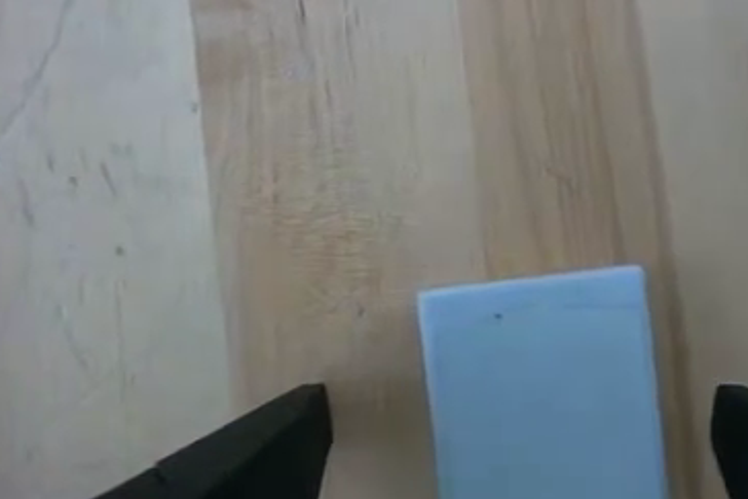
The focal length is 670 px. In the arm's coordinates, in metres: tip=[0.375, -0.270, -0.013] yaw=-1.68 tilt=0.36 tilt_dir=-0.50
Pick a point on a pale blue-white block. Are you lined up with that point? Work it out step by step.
Pale blue-white block: at (551, 454)
Spot straight below the gripper: (525, 409)
Gap right in the image ≈ 0.000 m
Gap up in the image ≈ -0.003 m
Image right, in the arm's axes = (cos(yaw), sin(yaw)) = (cos(-1.68), sin(-1.68)) = (-0.109, -0.994)
Image up, in the arm's axes = (-sin(yaw), cos(yaw)) = (0.994, -0.109)
Move = gap right × image right + gap up × image up = 0.000 × (-0.109, -0.994) + (-0.003) × (0.994, -0.109) = (-0.003, 0.000) m
Goal = tip + move = (0.375, -0.270) + (-0.003, 0.000) = (0.372, -0.270) m
Length of the move = √((-0.003)² + 0.000²) = 0.003 m
Lined up (within 0.02 m)? 0.003 < 0.02, so yes
